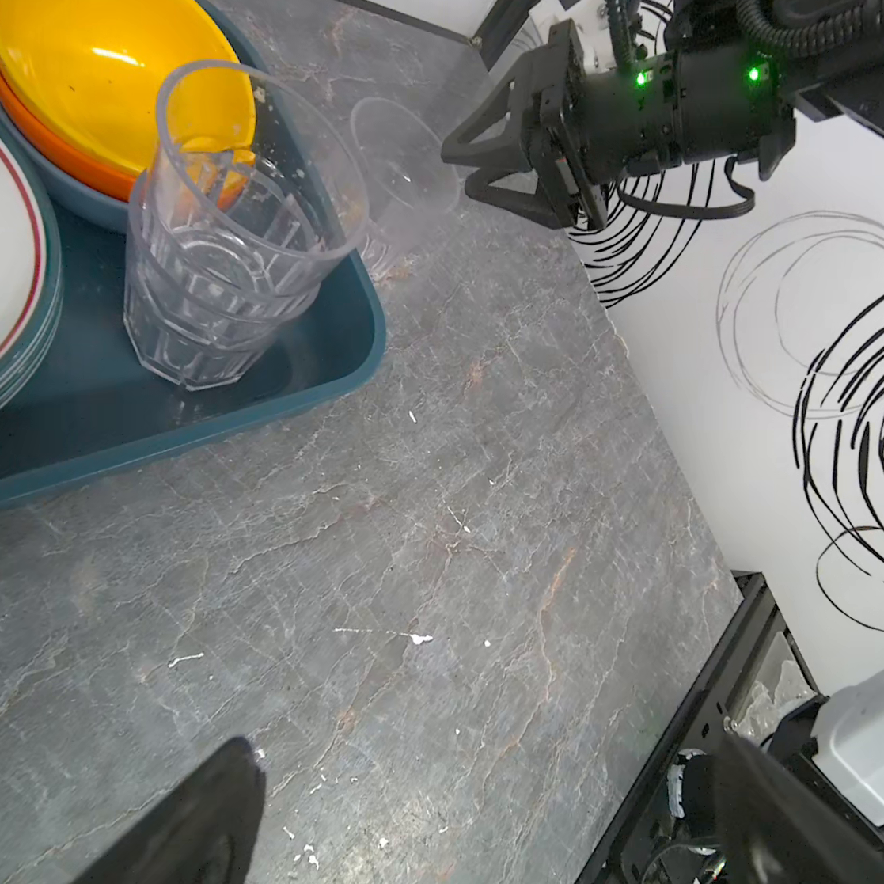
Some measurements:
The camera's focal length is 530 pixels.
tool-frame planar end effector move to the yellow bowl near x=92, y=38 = Left by 20.0cm / up by 14.5cm
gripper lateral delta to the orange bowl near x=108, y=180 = Left by 18.0cm
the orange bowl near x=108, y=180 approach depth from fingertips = 22.3cm
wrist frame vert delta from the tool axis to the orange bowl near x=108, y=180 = Up by 8.5cm
